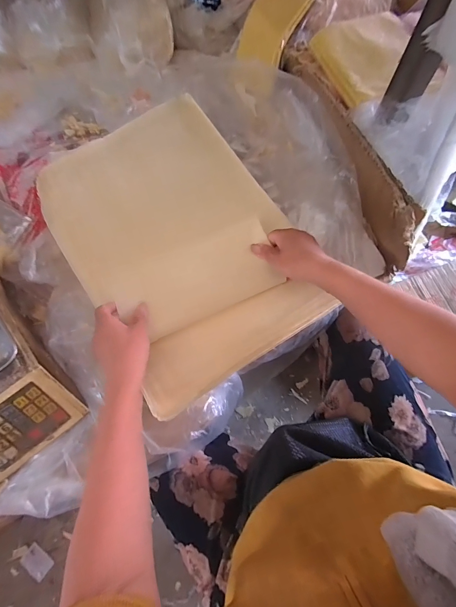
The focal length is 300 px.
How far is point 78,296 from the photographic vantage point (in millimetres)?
481

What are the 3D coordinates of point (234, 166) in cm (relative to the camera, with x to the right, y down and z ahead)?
(1.1, -23.6, 51.9)

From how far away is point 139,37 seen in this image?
1.965ft

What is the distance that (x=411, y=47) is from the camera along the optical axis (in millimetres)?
375

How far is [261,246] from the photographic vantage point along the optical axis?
45.6 centimetres

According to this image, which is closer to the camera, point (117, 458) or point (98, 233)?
point (117, 458)

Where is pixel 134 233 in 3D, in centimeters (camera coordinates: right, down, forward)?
(-15.7, -11.7, 50.5)

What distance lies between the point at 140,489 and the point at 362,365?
370 millimetres

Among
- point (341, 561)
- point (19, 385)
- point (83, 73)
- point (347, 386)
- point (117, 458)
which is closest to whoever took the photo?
point (341, 561)

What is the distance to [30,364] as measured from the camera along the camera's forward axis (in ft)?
1.31

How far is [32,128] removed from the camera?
61.6 centimetres

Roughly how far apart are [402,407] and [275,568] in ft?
1.01

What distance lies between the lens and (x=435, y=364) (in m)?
0.32

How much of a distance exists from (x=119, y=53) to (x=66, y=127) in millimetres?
177

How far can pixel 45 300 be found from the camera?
0.52 metres

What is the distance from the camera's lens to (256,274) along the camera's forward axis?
0.45 meters

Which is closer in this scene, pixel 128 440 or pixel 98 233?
pixel 128 440

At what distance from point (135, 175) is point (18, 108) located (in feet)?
1.09

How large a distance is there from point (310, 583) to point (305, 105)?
67.3 centimetres

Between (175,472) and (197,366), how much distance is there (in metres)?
0.17

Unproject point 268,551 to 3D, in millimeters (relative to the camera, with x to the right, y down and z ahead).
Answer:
(40, 250, 304)

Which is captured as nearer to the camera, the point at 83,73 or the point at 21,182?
the point at 21,182

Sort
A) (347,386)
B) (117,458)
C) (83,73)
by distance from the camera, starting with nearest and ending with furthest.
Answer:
1. (117,458)
2. (347,386)
3. (83,73)
